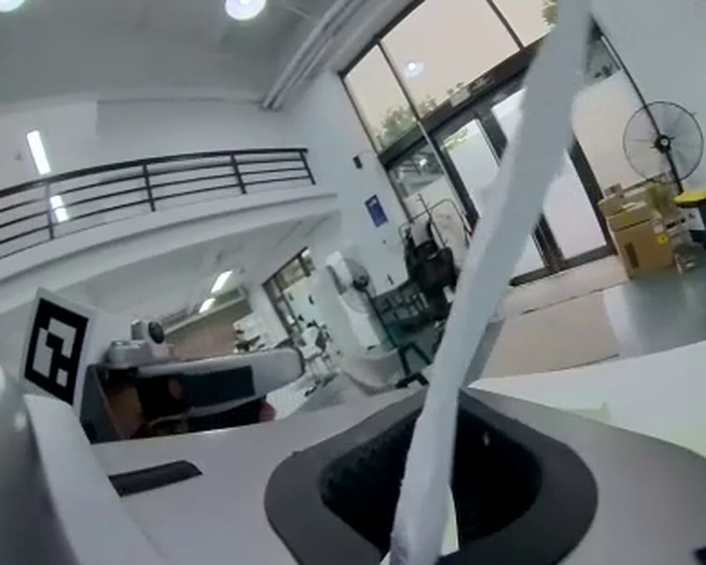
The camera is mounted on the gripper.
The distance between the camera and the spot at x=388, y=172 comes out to 4.20 meters.
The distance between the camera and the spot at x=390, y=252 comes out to 4.27 meters.
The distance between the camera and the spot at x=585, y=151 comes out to 2.10 meters.
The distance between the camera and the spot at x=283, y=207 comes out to 4.19 meters.
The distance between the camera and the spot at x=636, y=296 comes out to 1.42 meters.
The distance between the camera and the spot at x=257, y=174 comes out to 4.39 meters.
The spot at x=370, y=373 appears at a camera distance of 1.45 meters.
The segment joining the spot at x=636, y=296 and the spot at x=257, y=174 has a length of 5.17 meters.
